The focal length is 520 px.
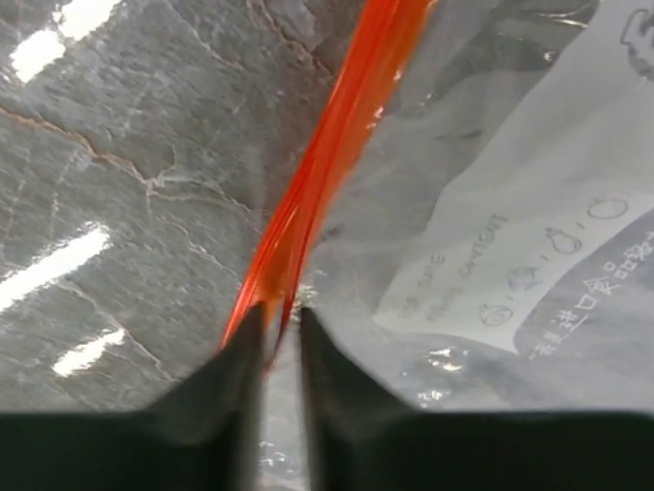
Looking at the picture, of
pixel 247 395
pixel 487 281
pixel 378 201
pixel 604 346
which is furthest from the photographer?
pixel 604 346

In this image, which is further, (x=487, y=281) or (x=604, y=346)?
(x=604, y=346)

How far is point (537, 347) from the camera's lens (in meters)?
0.21

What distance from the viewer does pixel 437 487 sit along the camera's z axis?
32 mm

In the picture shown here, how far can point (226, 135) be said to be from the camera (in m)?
0.12

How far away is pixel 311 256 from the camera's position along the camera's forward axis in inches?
5.92

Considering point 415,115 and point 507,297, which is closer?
point 415,115

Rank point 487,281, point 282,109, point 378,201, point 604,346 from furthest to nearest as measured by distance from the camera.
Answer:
point 604,346 → point 487,281 → point 378,201 → point 282,109

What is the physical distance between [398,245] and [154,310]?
76 millimetres

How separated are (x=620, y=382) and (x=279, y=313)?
0.16 metres

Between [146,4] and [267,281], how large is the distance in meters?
0.08

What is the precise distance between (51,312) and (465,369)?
0.15 meters

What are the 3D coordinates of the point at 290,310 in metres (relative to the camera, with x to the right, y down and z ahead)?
(-0.012, 0.021, 0.165)

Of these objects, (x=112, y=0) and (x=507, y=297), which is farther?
(x=507, y=297)

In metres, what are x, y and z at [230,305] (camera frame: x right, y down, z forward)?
(-0.030, 0.018, 0.159)

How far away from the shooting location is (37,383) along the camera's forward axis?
0.17m

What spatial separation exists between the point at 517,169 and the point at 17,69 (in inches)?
4.70

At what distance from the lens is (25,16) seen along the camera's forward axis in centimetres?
9.0

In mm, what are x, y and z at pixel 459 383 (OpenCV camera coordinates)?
(54, 57, 220)

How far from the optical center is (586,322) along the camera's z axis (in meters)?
0.20

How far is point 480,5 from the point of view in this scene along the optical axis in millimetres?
105

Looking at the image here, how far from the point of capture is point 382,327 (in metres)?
0.18

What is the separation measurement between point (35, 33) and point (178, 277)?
73 mm
